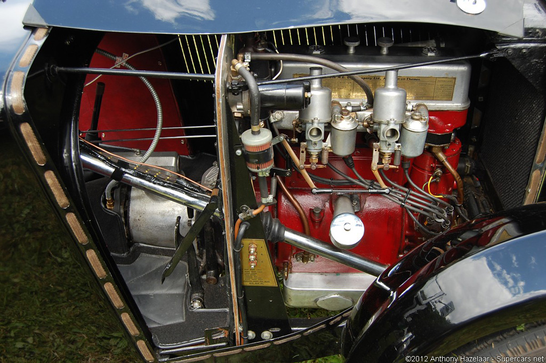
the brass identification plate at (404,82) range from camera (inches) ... 62
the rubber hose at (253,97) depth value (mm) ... 1320
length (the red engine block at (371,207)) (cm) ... 59
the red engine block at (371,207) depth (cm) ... 178
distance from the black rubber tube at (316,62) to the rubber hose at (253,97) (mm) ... 235
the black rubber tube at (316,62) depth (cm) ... 148
